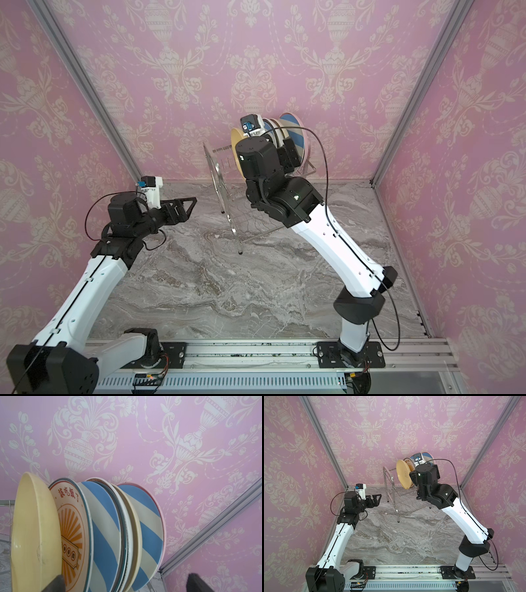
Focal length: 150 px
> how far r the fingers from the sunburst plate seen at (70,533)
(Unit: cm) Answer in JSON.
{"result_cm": 15.2}
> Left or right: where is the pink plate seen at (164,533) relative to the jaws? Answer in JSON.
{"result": "right"}
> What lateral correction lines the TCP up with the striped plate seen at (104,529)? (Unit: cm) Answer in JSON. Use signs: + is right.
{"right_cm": -2.7}
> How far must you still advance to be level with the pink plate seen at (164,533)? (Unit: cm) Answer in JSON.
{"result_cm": 13.4}
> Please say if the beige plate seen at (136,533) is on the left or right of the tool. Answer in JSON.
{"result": "right"}
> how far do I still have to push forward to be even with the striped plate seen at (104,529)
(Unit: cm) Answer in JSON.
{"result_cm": 11.0}
